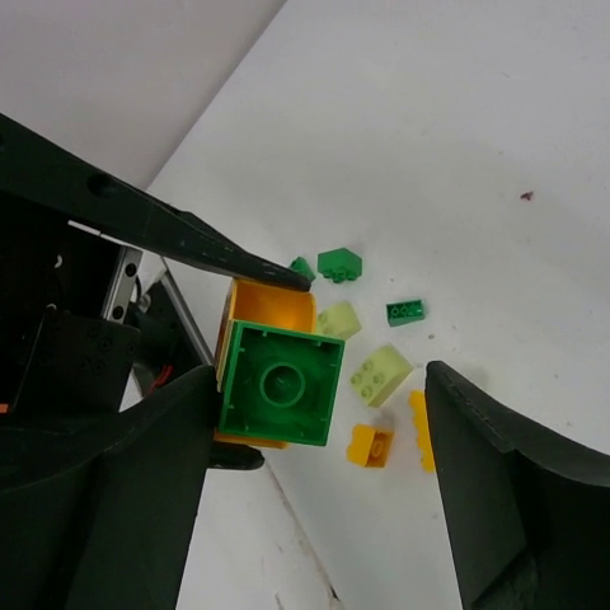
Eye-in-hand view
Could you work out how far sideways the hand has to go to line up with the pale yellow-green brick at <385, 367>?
4.6 cm right

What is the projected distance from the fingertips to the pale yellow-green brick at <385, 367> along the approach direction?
15.6 cm

